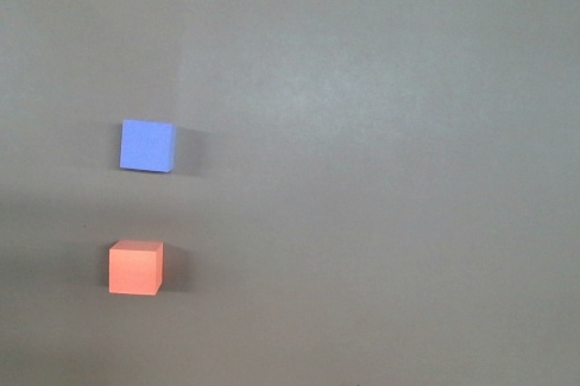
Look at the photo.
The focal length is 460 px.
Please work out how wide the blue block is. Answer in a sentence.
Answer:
The real-world width of the blue block is close to 0.067 m.
